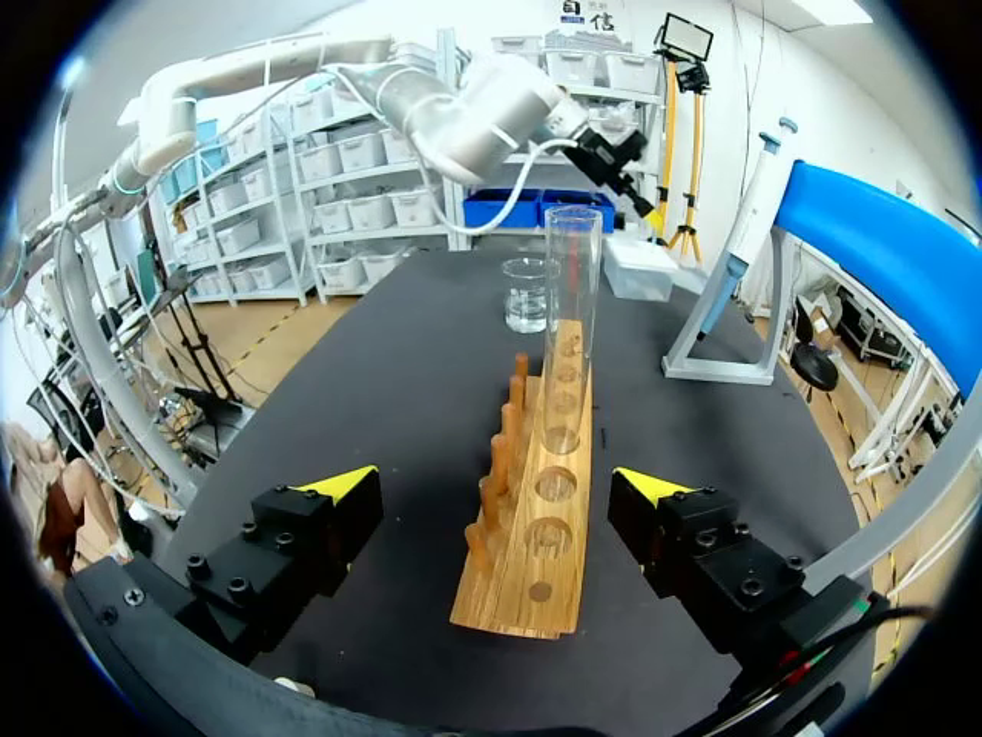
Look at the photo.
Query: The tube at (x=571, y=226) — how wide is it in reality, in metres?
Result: 0.018 m
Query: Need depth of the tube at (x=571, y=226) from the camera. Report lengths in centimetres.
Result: 10.2 cm
